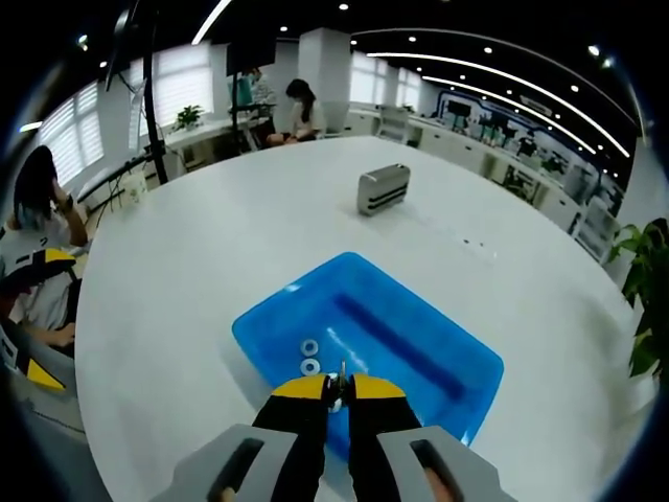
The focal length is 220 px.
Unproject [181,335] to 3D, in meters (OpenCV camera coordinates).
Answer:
(-0.154, 0.066, 0.173)

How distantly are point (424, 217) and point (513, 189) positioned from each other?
4.378 m

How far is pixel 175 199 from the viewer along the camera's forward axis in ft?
1.258

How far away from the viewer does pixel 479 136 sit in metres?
3.825

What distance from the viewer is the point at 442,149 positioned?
1961 mm

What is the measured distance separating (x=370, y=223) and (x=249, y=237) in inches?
7.05

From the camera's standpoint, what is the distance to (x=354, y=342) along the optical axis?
0.187 m

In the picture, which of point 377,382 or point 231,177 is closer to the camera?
point 377,382

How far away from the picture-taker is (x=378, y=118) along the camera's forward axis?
7.696 ft

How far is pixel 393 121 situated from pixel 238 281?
9.221 ft

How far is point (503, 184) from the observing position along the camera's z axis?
9.936 ft

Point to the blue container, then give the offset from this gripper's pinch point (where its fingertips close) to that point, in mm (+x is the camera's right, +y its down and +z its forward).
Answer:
[419, 355], offset (68, 14, 48)

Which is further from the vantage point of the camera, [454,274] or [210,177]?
[210,177]

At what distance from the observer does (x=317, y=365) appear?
0.166 meters

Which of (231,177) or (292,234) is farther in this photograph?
(231,177)

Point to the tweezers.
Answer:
(342, 372)

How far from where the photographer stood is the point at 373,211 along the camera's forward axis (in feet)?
1.112

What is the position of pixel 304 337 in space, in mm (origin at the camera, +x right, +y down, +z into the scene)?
(-28, 60, 187)

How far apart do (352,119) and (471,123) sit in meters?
3.654
